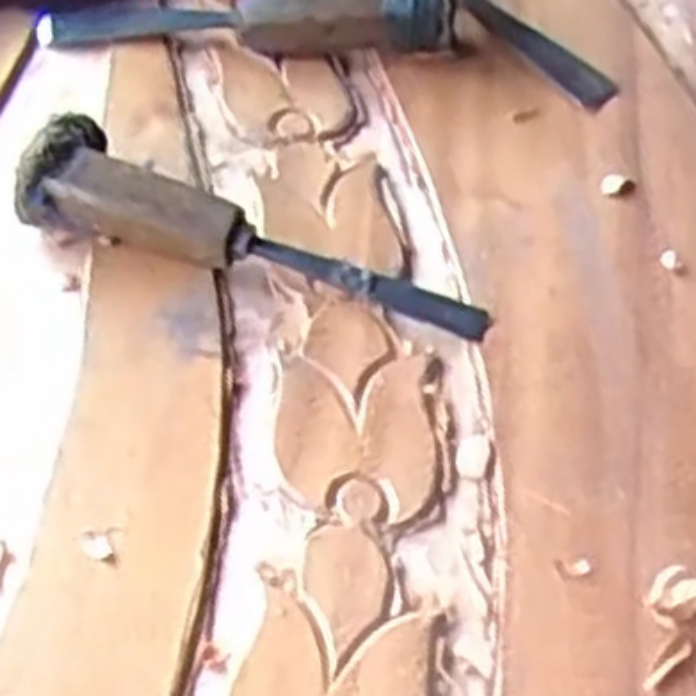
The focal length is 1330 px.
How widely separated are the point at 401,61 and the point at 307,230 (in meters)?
0.105

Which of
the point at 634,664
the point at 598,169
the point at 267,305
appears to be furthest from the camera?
the point at 598,169

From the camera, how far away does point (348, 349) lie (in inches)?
18.56

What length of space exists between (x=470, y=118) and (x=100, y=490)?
0.233 meters

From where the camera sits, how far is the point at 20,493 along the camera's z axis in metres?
0.428

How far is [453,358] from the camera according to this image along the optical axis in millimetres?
475

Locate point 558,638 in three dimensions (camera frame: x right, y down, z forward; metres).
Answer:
(0.061, 0.085, 0.407)

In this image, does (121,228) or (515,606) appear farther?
(121,228)

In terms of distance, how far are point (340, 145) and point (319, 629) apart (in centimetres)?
22.1

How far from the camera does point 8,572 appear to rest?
413 millimetres

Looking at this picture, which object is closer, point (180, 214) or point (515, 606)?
point (515, 606)

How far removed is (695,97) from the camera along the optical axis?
57.7 cm

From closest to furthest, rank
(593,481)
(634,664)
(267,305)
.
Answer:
(634,664) < (593,481) < (267,305)

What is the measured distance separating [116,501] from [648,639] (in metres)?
0.165

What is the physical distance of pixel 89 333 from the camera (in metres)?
0.468

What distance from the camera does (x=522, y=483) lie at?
44.0cm

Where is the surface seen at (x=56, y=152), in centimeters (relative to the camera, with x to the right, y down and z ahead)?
(-10.7, -7.2, 48.0)

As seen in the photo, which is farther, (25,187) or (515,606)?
(25,187)

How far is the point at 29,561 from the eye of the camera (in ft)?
1.364

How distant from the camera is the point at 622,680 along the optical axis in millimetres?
397

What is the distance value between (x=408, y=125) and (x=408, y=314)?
102 mm

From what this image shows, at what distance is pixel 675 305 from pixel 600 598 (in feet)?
0.429

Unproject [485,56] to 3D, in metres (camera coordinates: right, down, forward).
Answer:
(0.061, -0.129, 0.587)
